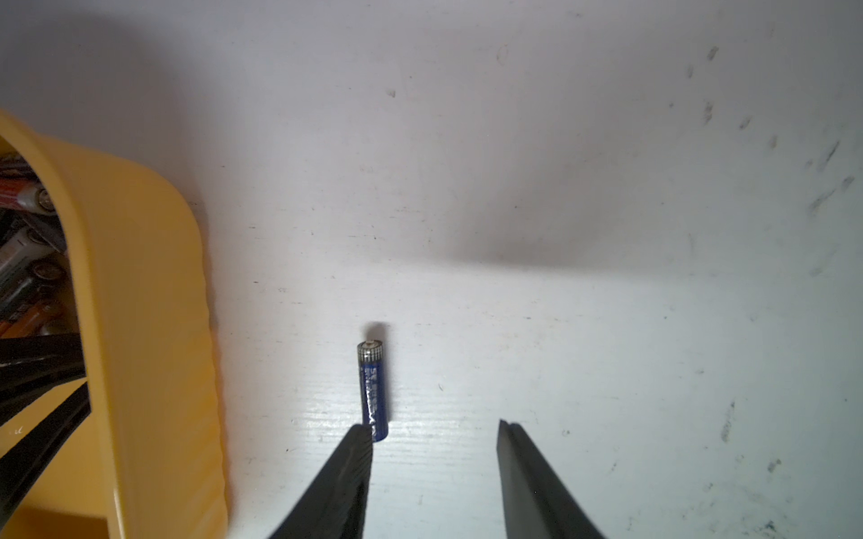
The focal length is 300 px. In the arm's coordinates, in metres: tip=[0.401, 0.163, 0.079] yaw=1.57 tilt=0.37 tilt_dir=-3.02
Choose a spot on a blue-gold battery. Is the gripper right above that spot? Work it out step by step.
Blue-gold battery: pixel (370, 351)
Going straight down, the gripper lands at: (438, 358)
Error right in the picture ~ -0.033 m
Error up in the picture ~ 0.007 m
Picture right, in the arm's axes = (cos(yaw), sin(yaw)) = (cos(1.57), sin(1.57)) = (0.001, 1.000)
Picture up, in the arm's axes = (-sin(yaw), cos(yaw)) = (-1.000, 0.001)
Move = error right * picture right + error up * picture up = -0.033 * (0.001, 1.000) + 0.007 * (-1.000, 0.001) = (-0.007, -0.033) m
Goal = tip + move = (0.401, 0.163) + (-0.007, -0.033) = (0.394, 0.130) m
Distance to move = sqrt((-0.007)**2 + (-0.033)**2) = 0.034 m
Lined up (within 0.02 m)? 0.034 >= 0.02, so no
